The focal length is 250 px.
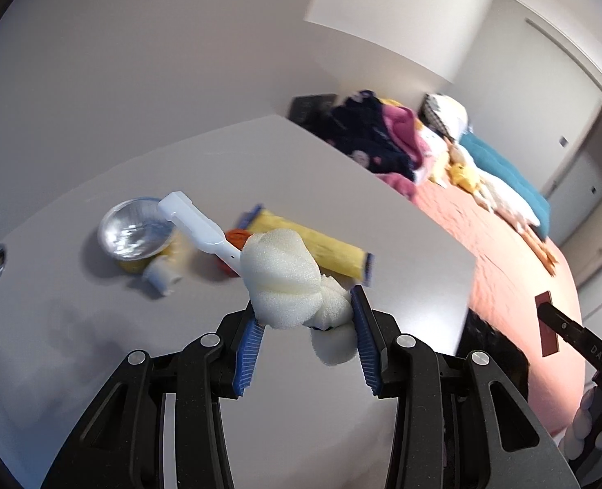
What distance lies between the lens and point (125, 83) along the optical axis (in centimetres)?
20.4

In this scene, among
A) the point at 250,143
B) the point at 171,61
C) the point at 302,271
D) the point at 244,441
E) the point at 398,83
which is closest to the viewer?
the point at 302,271

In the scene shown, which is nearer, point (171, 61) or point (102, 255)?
point (102, 255)

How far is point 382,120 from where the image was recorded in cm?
51.8

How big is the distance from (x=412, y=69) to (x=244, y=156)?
1.00m

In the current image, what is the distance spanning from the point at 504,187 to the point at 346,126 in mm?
1324

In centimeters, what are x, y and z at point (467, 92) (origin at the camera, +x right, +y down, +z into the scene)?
(174.6, -160.1, 185.7)

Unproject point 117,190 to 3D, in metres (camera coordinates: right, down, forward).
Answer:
(-0.239, -0.067, 0.256)

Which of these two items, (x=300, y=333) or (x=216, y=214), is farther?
(x=216, y=214)

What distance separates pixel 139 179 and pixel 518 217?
69.28 inches

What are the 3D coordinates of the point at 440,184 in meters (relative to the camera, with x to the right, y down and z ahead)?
(0.716, -0.306, 1.130)

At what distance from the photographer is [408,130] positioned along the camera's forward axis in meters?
0.51

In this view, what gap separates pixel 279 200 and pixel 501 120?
2854 mm

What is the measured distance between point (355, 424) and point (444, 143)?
1.67 m

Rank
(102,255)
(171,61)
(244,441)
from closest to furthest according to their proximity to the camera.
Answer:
(244,441) < (102,255) < (171,61)

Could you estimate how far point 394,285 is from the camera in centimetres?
28.6

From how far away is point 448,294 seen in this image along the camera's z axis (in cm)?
29.8

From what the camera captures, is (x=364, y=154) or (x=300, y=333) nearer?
(x=300, y=333)

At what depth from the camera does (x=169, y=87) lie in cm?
26.2

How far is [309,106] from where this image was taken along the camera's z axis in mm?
543

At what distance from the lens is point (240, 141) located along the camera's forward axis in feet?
1.27

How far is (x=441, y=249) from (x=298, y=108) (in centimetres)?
43.0

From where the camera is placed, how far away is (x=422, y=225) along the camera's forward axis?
1.234ft
